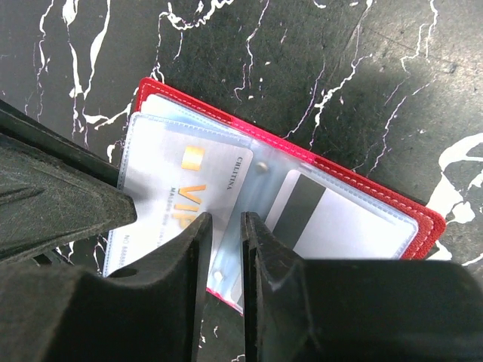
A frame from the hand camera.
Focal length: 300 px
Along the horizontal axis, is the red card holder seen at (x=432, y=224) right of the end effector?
yep
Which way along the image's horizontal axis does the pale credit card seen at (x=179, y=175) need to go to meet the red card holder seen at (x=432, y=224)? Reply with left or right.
right
